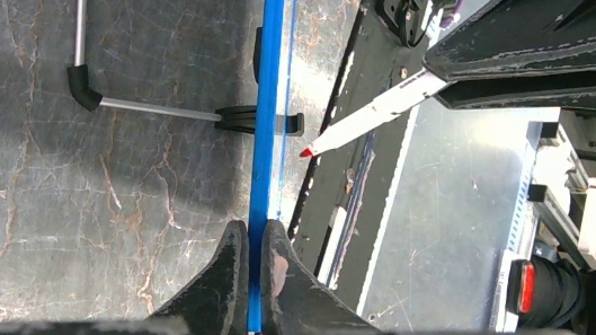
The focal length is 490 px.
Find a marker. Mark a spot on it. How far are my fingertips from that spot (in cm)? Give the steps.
Where the fingertips would meet: pixel (255, 232), depth ≈ 14.9 cm
Marker: pixel (421, 85), depth ≈ 17.0 cm
Forward = object depth - fingertip depth = 17.0 - 14.9 = 2.1 cm
Right of the fingertips ≈ 5.8 cm
Down from the fingertips ≈ -4.9 cm
Total distance = √(forward² + right² + down²) = √(2.1² + 5.8² + (-4.9)²) = 7.9 cm
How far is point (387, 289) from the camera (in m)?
0.499
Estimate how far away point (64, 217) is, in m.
0.267
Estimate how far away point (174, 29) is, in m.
0.307
